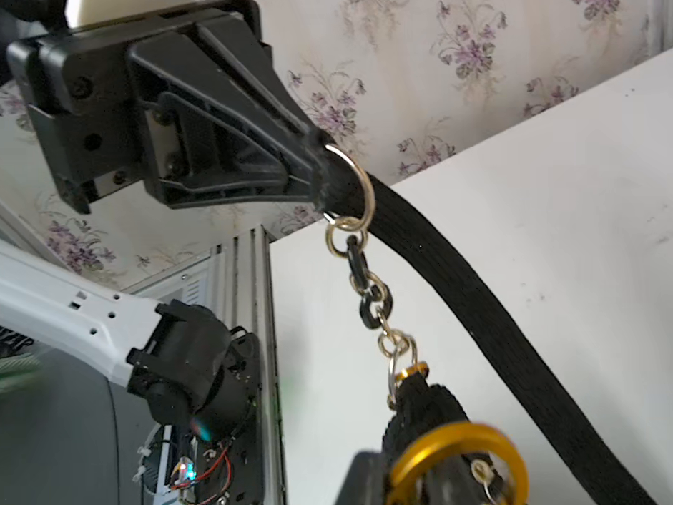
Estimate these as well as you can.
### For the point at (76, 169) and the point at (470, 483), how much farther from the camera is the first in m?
0.10

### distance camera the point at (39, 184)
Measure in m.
0.71

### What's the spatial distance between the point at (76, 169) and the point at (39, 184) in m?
0.61

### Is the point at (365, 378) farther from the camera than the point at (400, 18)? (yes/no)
No.

